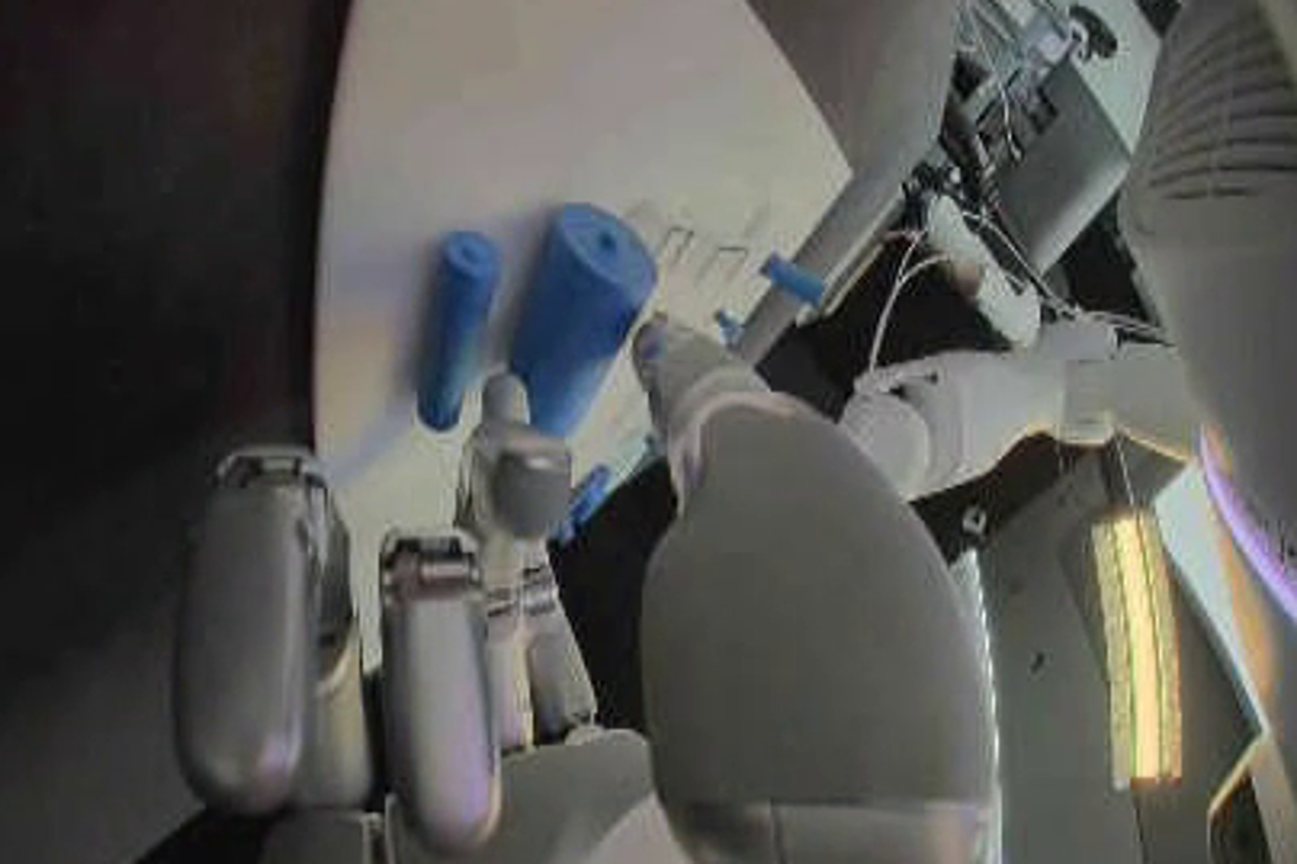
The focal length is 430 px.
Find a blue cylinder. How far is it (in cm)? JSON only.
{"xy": [592, 281], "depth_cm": 10.5}
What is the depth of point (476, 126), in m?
0.078
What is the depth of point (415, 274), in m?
0.095
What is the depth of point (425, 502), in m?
0.177
